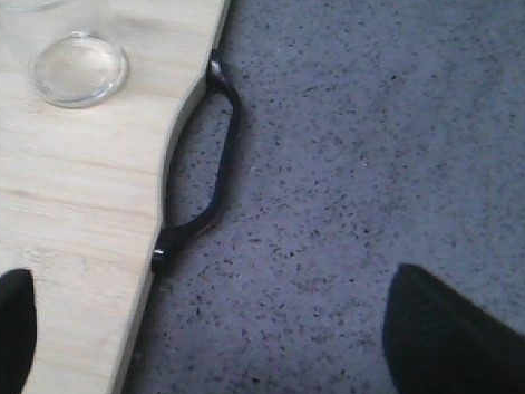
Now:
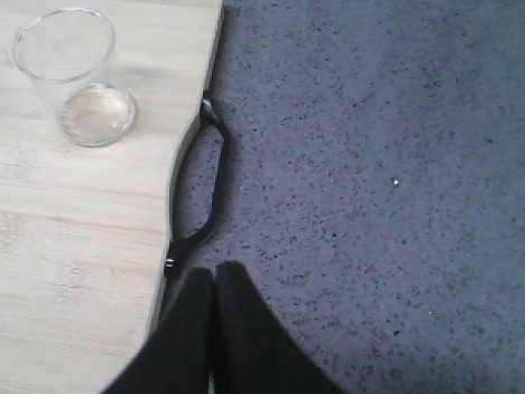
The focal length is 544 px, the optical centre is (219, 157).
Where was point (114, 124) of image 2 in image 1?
[99, 82]
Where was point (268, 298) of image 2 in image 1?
[280, 306]
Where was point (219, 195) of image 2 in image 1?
[224, 175]
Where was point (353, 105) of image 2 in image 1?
[392, 77]
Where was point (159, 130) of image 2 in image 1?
[155, 92]
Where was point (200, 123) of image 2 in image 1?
[205, 88]
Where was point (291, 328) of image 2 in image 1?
[310, 346]
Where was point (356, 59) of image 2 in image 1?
[395, 25]
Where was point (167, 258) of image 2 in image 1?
[156, 249]
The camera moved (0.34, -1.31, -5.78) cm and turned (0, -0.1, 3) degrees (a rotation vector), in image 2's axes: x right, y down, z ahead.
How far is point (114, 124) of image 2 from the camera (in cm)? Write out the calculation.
Same point in image 1: (99, 82)
Lens distortion: small
Corrected for the turn = (99, 82) rotated by (0, 0.1, -3) degrees = (96, 88)
Shift in y = 88 - 124 = -36 px
Pixels from centre = 88 - 157 = -69 px
Depth = (focal length * move down - pixels from centre * move ahead) / shift = (544 * (-1.31) - (-69) * (-5.78)) / (-36) = (-712.64 - 398.82) / (-36) = -1111.46 / (-36) = 30.9 cm
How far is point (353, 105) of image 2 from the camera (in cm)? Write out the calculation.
Same point in image 1: (392, 77)
Lens distortion: small
Corrected for the turn = (392, 77) rotated by (0, 0.1, -3) degrees = (389, 68)
Shift in y = 68 - 105 = -37 px
Pixels from centre = 68 - 157 = -89 px
Depth = (focal length * move down - pixels from centre * move ahead) / shift = (544 * (-1.31) - (-89) * (-5.78)) / (-37) = (-712.64 - 514.42) / (-37) = -1227.06 / (-37) = 33.2 cm
